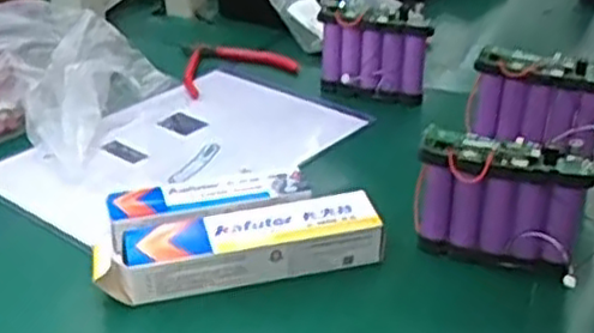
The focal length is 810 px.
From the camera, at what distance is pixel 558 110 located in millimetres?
694

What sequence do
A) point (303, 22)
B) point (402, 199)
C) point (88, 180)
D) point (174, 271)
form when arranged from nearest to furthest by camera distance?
point (174, 271) < point (88, 180) < point (402, 199) < point (303, 22)

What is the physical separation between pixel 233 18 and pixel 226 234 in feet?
1.721

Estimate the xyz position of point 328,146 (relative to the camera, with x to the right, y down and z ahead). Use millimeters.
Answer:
(31, -20, 813)

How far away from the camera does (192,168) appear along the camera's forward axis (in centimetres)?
69.5

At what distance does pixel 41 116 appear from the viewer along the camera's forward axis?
2.304ft

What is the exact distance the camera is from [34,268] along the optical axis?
579 mm

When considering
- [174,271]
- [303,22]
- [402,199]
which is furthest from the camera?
[303,22]

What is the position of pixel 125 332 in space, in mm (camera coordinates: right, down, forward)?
(-107, 103, 509)

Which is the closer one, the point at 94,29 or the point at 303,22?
the point at 94,29

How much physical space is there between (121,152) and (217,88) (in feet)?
0.546

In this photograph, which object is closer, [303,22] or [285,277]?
[285,277]

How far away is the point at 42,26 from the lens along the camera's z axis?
788 mm

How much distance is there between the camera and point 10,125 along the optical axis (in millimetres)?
743

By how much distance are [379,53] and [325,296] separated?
0.310 m

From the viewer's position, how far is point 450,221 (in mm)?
568

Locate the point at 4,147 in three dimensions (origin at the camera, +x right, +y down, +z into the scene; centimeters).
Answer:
(-25.5, -1.6, 71.9)

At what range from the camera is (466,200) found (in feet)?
1.813

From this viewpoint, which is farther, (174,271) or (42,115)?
(42,115)

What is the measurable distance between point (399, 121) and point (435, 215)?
23.3 cm

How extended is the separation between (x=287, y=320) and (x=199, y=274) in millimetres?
67

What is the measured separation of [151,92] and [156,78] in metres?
0.021

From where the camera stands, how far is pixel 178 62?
92.2 cm
